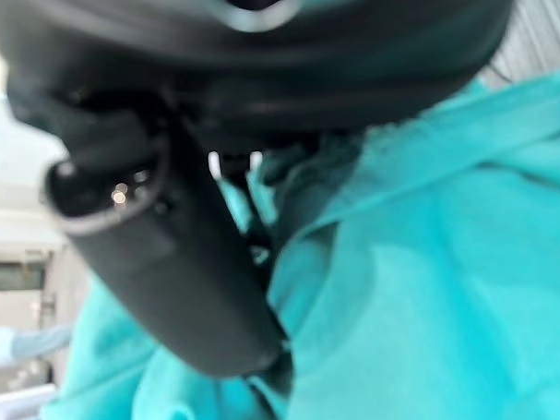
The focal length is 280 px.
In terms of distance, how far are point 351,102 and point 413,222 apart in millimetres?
45

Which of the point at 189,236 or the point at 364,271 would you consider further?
the point at 364,271

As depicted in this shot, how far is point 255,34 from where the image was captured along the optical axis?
0.054 meters

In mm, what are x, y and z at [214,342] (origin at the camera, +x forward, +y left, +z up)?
(79, 19, -38)

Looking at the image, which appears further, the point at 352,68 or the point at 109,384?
the point at 109,384

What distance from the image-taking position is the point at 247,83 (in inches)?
2.45

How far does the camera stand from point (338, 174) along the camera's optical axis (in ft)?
0.323

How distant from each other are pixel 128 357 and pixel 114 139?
0.287 feet

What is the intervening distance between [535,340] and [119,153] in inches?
4.50

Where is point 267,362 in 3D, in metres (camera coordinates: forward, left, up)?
(0.088, 0.004, -0.049)

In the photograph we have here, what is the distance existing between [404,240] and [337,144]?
0.137 ft

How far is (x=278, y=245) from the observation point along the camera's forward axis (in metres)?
0.093

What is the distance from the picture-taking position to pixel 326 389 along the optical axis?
83 mm

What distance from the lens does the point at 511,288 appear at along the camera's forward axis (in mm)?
81

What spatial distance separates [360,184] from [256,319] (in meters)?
0.056

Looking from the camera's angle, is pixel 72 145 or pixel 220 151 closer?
pixel 72 145

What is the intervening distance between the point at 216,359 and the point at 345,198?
65 millimetres

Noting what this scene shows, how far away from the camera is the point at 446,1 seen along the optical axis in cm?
6.0

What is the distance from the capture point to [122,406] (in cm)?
9.8

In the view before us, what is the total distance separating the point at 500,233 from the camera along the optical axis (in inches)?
3.44

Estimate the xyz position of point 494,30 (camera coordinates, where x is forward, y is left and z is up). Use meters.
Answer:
(0.068, -0.051, 0.043)
